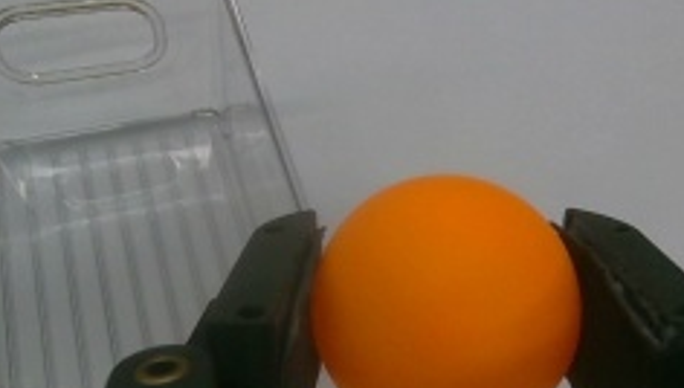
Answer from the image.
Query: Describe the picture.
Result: A dark two-fingered gripper holds a smooth orange ball over a pale surface, next to a clear plastic container.
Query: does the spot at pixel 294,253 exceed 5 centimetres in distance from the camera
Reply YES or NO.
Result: YES
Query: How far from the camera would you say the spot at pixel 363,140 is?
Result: About 27.2 centimetres
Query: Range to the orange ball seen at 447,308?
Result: About 7.3 centimetres
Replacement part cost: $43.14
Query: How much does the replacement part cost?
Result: It costs $43.14.
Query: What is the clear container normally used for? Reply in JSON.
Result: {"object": "clear container", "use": "storing or holding items"}
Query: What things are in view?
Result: An orange ball, two dark gripper fingers, a clear plastic container and a pale grey surface are in view.
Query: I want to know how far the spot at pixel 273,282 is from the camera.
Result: About 8.4 centimetres
